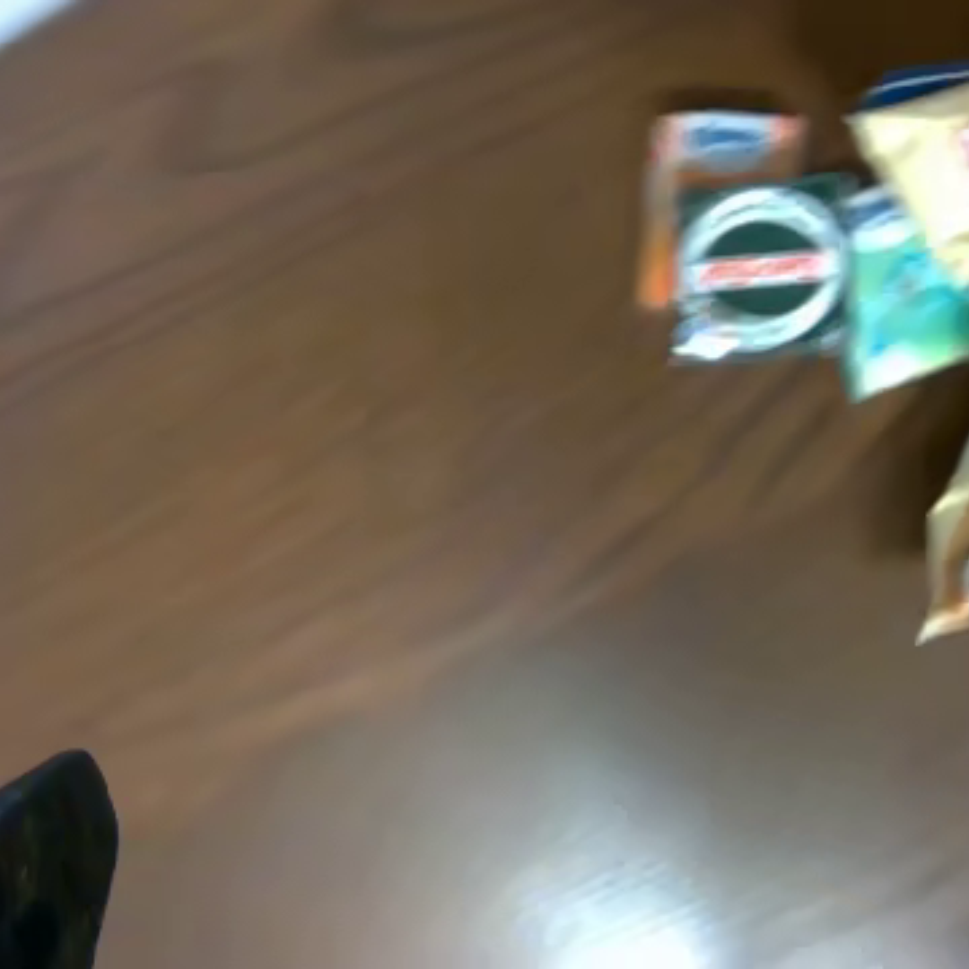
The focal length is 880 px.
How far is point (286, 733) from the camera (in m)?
0.39
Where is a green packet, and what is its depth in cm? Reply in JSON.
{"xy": [924, 332], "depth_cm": 33.0}
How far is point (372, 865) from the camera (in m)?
0.39
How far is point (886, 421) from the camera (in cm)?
35.6
